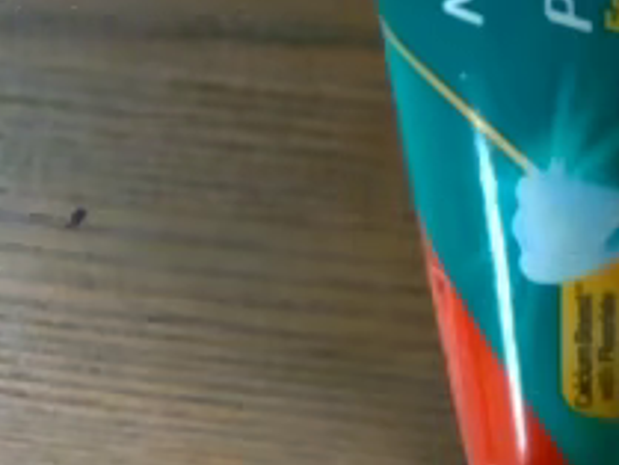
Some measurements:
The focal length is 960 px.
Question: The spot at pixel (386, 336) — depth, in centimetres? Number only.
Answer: 9.8

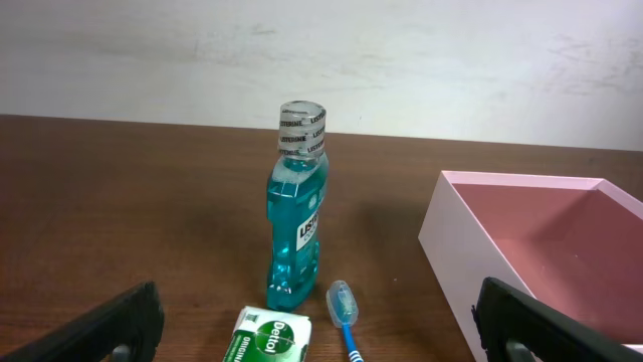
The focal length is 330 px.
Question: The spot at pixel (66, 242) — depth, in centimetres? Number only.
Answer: 32.8

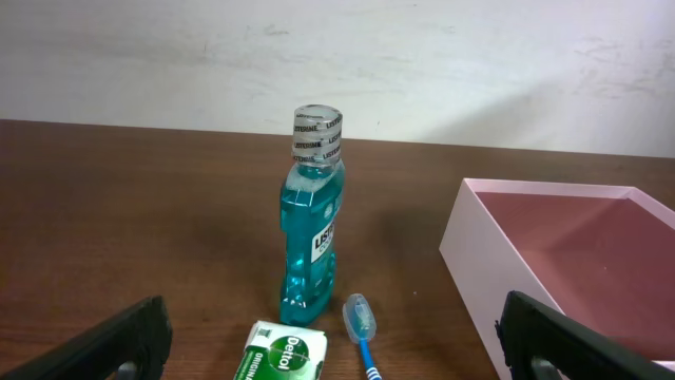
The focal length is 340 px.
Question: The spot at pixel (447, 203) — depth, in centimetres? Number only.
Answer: 47.3

